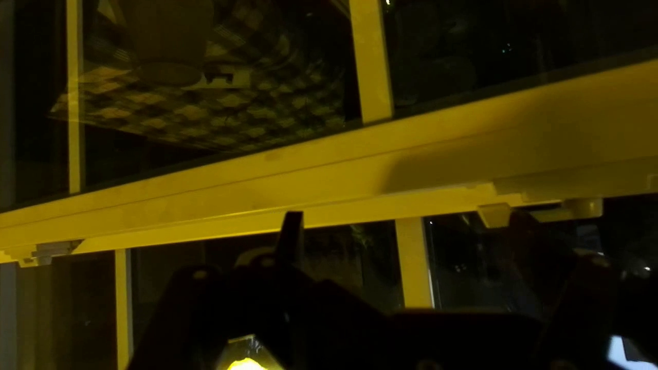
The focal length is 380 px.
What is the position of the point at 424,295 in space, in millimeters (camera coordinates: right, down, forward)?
(51, 60, 207)

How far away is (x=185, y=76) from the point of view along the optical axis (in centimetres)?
27.3

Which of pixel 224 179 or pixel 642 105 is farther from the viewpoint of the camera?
pixel 224 179

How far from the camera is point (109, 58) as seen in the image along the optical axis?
308 millimetres

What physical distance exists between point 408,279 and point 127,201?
0.192 metres

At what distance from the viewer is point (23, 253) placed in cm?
33.5

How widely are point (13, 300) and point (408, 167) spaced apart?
53.9 cm

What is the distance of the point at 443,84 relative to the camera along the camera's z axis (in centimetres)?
18.4

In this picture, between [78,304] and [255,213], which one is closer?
[255,213]

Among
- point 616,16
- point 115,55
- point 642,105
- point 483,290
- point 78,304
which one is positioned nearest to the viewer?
point 642,105

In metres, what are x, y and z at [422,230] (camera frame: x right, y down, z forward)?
(0.051, 0.025, 0.210)

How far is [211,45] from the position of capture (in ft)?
0.856

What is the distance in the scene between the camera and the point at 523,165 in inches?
5.61

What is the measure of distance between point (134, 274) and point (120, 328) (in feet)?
0.157

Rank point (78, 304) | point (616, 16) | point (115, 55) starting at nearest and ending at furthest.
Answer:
point (616, 16), point (115, 55), point (78, 304)

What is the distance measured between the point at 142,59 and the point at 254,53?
0.365 feet

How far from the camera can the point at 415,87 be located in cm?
18.5

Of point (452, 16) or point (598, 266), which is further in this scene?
point (452, 16)

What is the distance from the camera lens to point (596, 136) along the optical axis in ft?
0.434

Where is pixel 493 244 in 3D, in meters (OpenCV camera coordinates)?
(0.085, 0.031, 0.200)

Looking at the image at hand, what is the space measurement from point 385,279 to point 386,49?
0.419 feet

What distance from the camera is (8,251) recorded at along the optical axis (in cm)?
34.1
